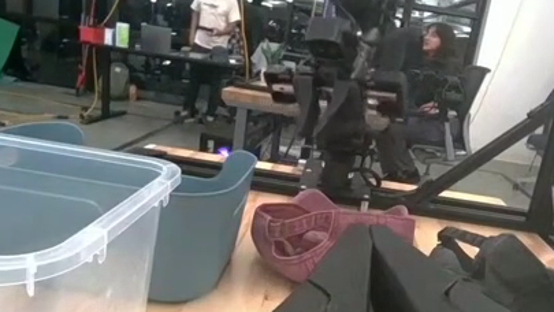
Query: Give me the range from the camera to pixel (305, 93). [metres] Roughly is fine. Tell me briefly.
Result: Maybe 0.5m.
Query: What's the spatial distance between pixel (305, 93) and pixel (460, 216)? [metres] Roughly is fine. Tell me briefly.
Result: I'd say 0.4m.
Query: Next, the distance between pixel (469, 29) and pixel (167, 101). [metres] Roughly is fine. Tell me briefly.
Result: Straight line: 3.0m.
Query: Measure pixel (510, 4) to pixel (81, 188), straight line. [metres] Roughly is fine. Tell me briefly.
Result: Straight line: 4.3m.
